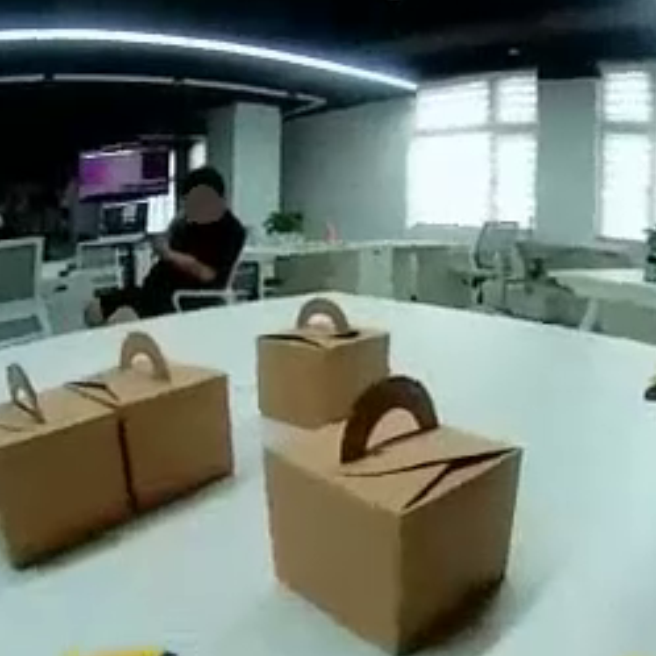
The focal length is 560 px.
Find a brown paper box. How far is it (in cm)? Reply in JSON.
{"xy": [393, 525], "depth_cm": 22.5}
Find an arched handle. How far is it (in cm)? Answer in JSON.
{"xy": [135, 346], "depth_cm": 39.7}
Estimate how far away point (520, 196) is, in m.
4.892
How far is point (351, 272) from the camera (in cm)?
461.4
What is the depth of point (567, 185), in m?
4.551
